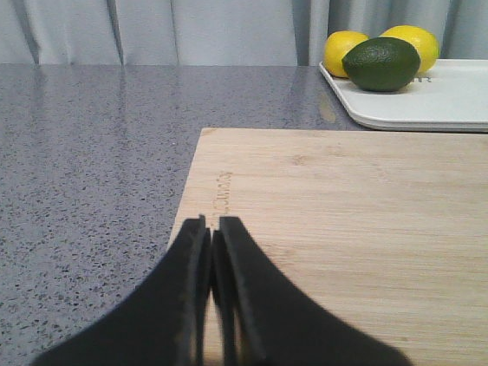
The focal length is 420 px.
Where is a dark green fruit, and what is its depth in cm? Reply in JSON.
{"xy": [382, 63], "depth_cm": 49.3}
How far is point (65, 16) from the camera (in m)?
0.65
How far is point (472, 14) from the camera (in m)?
0.66
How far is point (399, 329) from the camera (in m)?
0.17
